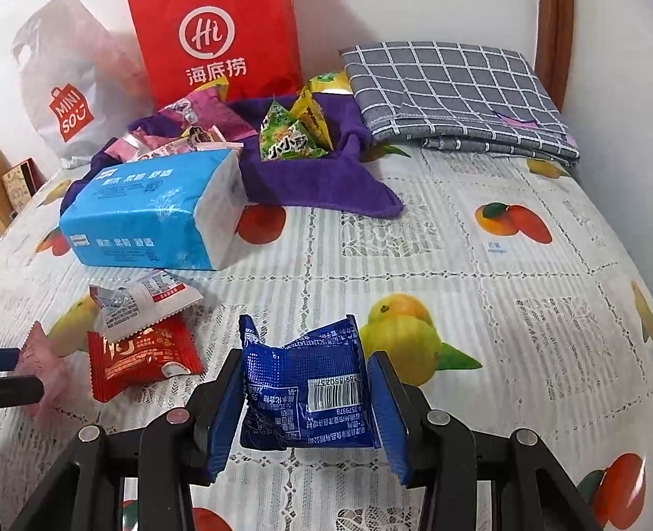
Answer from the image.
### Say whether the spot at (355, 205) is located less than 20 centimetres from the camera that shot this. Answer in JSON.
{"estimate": false}

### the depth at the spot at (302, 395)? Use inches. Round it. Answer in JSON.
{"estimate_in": 4}

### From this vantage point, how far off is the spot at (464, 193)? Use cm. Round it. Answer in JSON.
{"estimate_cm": 27}

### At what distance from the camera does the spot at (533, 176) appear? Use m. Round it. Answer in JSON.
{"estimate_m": 0.30}

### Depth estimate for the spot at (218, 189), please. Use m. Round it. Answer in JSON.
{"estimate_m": 0.21}

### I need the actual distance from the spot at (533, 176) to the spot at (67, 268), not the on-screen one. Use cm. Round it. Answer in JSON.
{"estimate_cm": 53}

